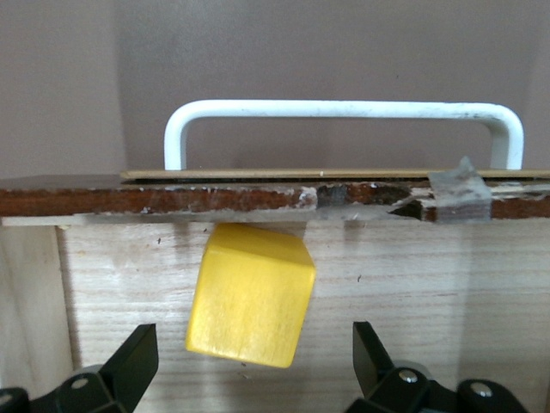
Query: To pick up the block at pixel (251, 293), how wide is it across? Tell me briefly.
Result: The real-world width of the block at pixel (251, 293) is close to 4.9 centimetres.
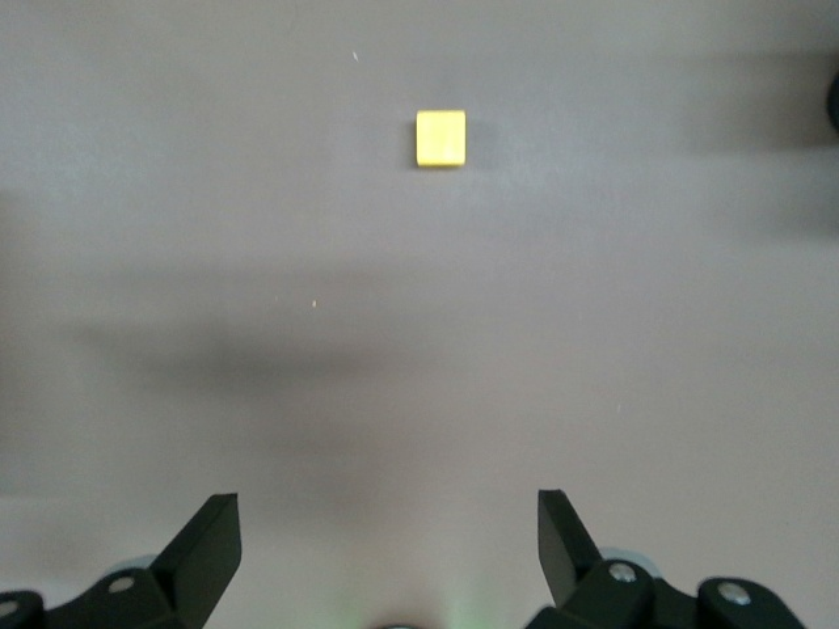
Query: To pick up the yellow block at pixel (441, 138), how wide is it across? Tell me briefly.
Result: The real-world width of the yellow block at pixel (441, 138) is close to 5.2 centimetres.
